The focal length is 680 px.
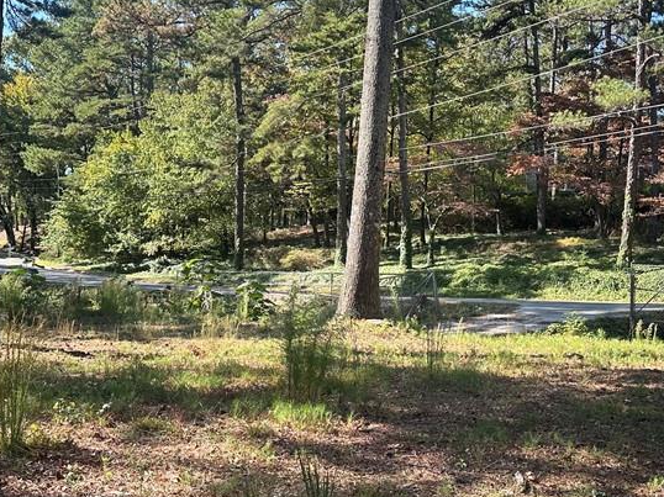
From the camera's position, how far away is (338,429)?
189 inches

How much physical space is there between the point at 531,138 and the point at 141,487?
25.9 m

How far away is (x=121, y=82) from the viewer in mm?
43476

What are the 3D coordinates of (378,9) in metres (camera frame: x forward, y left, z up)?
(11.08, -0.74, 3.82)

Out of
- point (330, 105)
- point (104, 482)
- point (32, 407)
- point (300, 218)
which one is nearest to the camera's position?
point (104, 482)

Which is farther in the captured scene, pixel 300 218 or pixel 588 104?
pixel 300 218

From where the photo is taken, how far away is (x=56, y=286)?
14399 mm

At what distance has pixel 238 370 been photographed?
6552mm

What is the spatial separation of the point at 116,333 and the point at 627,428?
690 cm

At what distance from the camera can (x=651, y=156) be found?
27.5 metres

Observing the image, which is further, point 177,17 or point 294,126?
point 177,17

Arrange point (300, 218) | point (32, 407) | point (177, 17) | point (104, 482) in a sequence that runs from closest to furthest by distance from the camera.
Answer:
1. point (104, 482)
2. point (32, 407)
3. point (177, 17)
4. point (300, 218)

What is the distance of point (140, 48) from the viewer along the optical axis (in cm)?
3968

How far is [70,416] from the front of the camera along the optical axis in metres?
4.75

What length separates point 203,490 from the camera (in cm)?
360

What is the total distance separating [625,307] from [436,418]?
573 inches

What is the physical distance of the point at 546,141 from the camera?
27795mm

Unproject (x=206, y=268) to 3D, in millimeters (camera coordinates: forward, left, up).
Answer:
(13465, 2478, -400)

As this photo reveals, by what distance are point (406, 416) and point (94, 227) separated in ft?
100

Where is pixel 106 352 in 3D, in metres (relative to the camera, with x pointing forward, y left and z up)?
(7.62, 2.53, -1.17)

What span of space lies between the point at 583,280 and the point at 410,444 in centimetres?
1913

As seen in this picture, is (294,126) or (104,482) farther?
(294,126)

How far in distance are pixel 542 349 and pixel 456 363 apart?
1917 millimetres
